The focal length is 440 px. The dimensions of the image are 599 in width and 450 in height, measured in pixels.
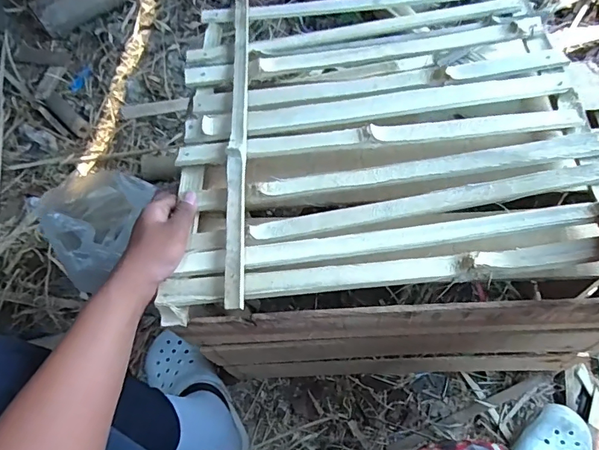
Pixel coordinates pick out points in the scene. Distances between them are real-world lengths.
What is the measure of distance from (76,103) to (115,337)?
84.5 centimetres

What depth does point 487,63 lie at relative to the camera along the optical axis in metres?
0.590

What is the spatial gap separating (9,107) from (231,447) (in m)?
0.917

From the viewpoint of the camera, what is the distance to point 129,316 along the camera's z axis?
1.487 ft

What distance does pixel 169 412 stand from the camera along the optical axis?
626 millimetres

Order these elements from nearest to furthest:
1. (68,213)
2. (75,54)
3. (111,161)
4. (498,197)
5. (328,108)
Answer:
(498,197) → (328,108) → (68,213) → (111,161) → (75,54)

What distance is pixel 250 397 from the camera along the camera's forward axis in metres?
0.800

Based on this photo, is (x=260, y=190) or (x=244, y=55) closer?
(x=260, y=190)

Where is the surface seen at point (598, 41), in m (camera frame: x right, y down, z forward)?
(0.696, -0.425, 1.015)

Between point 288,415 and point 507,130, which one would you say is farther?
point 288,415

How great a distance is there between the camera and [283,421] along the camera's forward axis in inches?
30.31

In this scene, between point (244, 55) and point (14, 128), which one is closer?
point (244, 55)

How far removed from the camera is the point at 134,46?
1.163 metres

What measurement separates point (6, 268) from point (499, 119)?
0.949 m

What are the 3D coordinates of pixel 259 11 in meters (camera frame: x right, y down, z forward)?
(-0.060, -0.330, 0.728)

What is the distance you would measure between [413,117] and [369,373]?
45.6 centimetres

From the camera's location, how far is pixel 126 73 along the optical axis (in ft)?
3.701

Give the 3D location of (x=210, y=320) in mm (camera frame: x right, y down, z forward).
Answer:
(-101, 111, 511)

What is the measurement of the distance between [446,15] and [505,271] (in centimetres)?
40.9

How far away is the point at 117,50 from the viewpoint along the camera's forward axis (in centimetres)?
115.6

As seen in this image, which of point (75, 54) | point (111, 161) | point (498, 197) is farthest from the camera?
point (75, 54)

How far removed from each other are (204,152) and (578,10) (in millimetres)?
1006

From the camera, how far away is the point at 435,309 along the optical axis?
1.609ft
